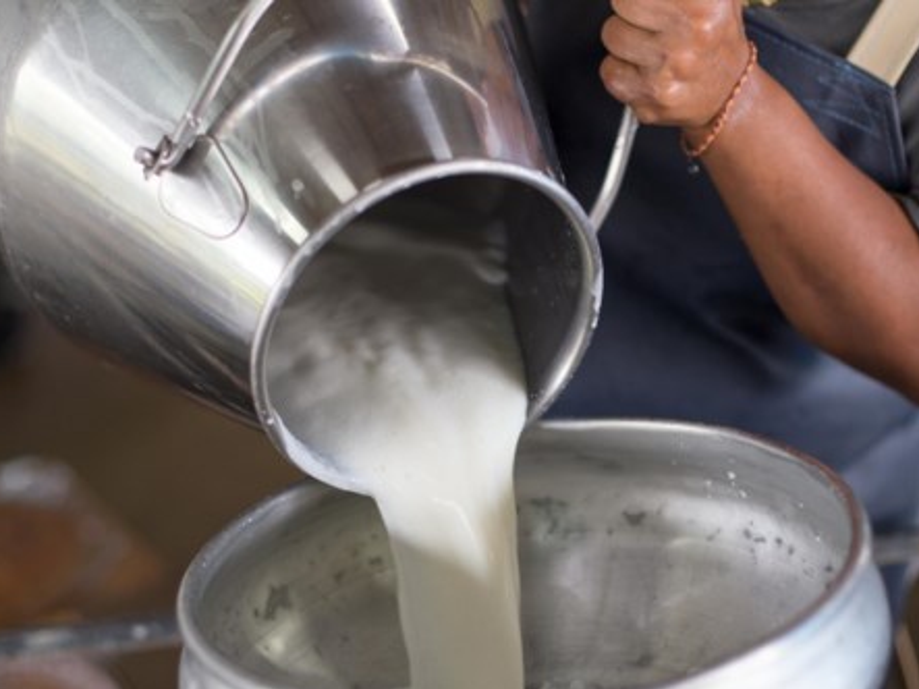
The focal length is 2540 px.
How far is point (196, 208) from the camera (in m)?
1.234
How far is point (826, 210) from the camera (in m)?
1.455
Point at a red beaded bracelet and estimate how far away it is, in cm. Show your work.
Location: (722, 111)
Edge pixels: (689, 158), (756, 44)
Apparent size = √((756 - 689)² + (158 - 44)²) = 132 px
Real size ≈ 7.5 cm
Distance from the camera = focal length × real size / apparent size = 2540 × 7.5 / 132 = 144.3 cm
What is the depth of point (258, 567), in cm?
130.8
